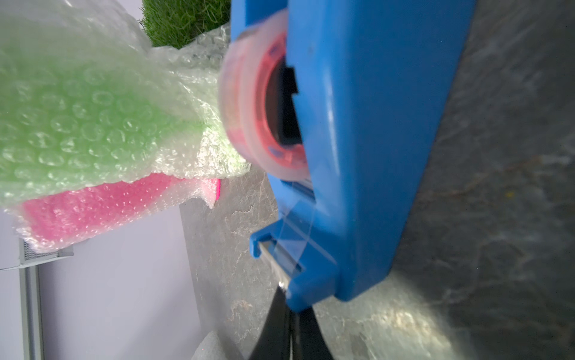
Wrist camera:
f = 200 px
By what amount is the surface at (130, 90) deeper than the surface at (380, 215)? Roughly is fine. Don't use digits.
Six centimetres
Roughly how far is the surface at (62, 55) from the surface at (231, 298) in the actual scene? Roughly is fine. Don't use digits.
Thirty centimetres
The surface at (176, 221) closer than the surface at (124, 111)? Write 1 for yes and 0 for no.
0
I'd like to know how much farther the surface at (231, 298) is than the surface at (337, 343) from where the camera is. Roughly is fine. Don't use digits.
Eighteen centimetres
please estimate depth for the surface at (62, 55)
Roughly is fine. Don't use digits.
Ten centimetres
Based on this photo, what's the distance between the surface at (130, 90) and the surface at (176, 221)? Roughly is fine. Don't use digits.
Seventy-six centimetres
